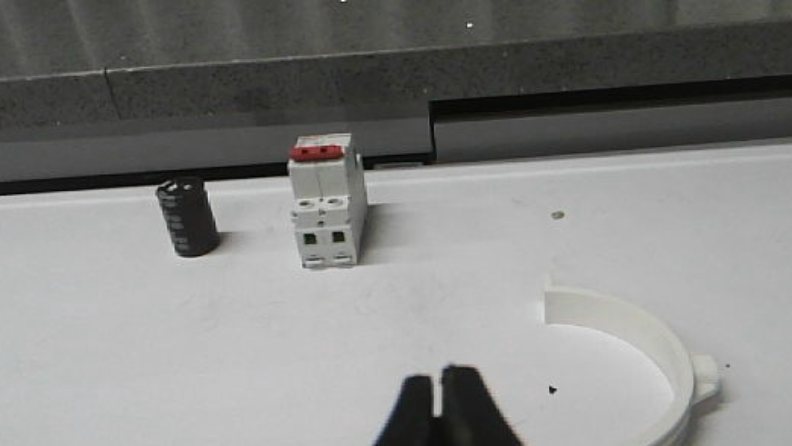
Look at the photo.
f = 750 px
[request] Which sits closer to the frame's right border: the black cylinder near (184,201) or the white breaker?
[reply] the white breaker
[request] If the photo were cut vertically halfway between the black cylinder near (184,201) and the white breaker, would the black cylinder near (184,201) be on the left or right piece?
[reply] left
